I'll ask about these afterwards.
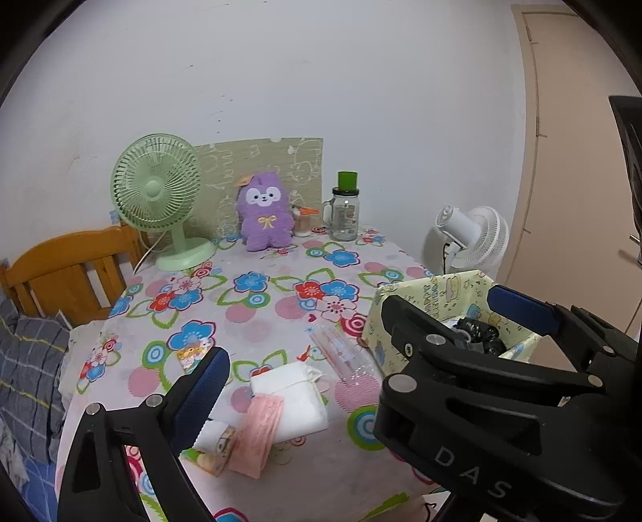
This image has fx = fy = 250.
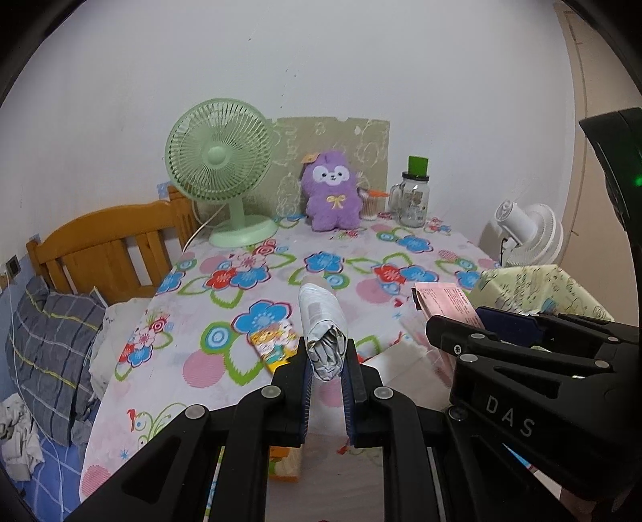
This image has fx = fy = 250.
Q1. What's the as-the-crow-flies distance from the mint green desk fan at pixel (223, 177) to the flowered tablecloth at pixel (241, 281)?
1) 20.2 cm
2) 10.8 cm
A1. 1

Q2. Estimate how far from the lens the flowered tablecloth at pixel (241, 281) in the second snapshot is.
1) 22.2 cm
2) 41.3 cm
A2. 2

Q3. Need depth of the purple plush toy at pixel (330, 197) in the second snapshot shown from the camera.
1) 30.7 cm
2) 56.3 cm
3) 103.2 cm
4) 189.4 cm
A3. 2

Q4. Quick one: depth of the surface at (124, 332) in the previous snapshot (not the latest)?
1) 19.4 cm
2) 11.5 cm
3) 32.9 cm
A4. 3

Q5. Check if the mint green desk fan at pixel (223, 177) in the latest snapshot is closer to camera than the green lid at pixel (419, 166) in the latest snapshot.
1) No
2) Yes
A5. 2

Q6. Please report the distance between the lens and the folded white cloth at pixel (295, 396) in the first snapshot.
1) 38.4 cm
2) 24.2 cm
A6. 2

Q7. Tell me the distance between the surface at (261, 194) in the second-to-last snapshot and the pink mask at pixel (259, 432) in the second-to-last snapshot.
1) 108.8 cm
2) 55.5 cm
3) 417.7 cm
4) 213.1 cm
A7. 2

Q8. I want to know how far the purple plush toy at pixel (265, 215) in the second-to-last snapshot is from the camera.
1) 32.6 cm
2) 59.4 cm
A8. 2

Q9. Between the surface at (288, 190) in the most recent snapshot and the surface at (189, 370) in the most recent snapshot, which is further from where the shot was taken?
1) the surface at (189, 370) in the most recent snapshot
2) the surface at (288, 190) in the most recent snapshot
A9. 2

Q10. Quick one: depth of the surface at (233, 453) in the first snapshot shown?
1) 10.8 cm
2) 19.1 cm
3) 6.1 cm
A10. 2

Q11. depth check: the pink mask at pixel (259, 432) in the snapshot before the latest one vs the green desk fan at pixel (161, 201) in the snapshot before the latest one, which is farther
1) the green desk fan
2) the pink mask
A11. 1

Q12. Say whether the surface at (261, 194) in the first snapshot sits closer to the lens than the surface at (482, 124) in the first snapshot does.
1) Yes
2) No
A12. 1

